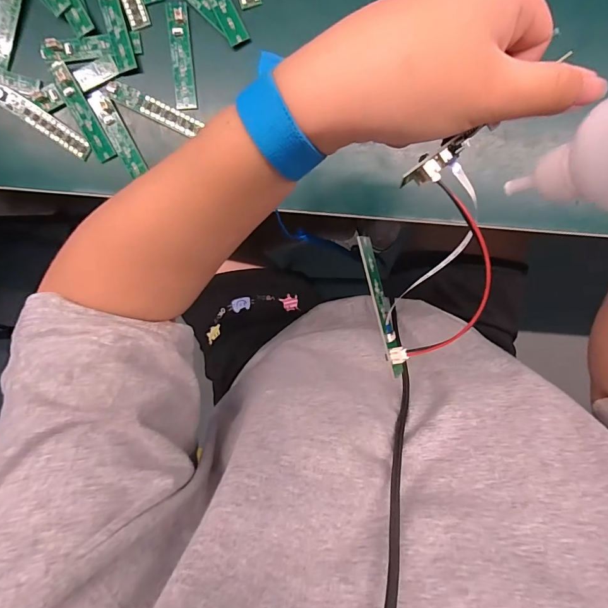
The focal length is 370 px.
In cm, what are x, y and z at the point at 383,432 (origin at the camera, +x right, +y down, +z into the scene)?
(5.1, 8.1, 23.3)

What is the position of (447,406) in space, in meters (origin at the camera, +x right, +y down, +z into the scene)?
(0.096, 0.068, 0.242)

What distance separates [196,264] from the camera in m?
0.215

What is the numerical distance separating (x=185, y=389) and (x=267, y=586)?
111mm

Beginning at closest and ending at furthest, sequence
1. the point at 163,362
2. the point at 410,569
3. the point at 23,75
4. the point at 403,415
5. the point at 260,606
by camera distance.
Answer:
the point at 260,606 → the point at 410,569 → the point at 163,362 → the point at 403,415 → the point at 23,75

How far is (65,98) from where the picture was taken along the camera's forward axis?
32.2 cm

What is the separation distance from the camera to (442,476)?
0.218 metres

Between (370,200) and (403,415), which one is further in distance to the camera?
(370,200)

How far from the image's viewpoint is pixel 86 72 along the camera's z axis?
0.321 m

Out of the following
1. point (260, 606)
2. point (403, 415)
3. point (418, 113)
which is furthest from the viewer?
point (403, 415)

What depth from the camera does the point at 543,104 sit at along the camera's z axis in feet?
0.442

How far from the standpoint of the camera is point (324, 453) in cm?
21.0

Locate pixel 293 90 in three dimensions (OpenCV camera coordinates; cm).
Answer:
(-0.4, -7.9, 13.3)

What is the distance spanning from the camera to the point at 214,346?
525 millimetres

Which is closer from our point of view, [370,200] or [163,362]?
[163,362]

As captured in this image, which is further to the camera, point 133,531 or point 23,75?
point 23,75

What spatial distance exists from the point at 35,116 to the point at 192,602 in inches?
15.09

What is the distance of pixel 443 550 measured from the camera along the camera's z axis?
0.186 metres

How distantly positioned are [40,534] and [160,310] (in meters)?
0.116

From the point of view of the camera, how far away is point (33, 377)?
0.189 meters

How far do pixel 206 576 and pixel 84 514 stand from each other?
0.057 metres

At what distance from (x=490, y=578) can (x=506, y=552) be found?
1.7 cm

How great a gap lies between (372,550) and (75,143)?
0.385 meters
